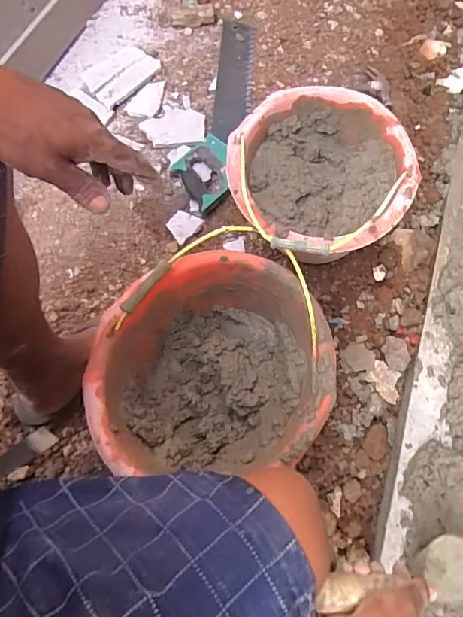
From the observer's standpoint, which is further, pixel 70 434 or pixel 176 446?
pixel 70 434

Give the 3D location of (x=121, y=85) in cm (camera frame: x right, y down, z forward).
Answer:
(-23.4, -48.7, 100.4)

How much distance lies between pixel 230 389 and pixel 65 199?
1.660ft

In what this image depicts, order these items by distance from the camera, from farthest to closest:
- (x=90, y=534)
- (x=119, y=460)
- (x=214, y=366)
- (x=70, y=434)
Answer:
1. (x=70, y=434)
2. (x=214, y=366)
3. (x=119, y=460)
4. (x=90, y=534)

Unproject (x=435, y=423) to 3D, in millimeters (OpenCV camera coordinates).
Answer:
(315, 173, 702)

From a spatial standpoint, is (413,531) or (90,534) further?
(413,531)

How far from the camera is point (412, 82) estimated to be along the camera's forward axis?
963 mm

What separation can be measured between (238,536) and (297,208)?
17.81 inches

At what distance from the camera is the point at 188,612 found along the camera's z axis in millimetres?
371

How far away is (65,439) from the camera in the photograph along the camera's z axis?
0.767m

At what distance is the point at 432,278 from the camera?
2.574ft

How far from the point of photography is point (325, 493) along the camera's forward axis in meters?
0.715

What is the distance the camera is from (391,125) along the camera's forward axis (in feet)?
2.280

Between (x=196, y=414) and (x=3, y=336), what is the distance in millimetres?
268

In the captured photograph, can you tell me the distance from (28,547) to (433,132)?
0.941 meters

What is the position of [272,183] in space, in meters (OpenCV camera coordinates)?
(0.068, -0.200, 0.722)

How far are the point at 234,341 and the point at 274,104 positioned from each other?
386 millimetres

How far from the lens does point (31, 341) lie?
619 mm

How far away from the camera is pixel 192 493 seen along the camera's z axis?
1.423ft

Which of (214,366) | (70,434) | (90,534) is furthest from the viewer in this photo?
(70,434)

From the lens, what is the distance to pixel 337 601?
495 mm

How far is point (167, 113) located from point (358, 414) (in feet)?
2.352

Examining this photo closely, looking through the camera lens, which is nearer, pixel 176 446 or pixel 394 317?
pixel 176 446
